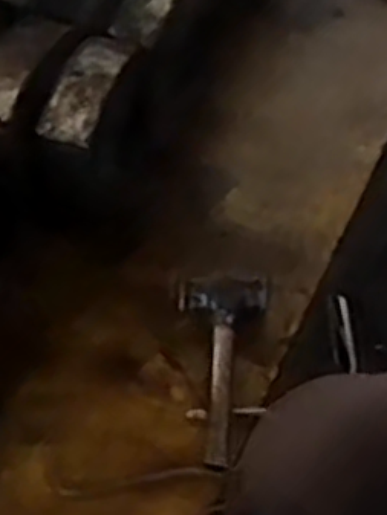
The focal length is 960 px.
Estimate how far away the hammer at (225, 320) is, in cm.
95.7
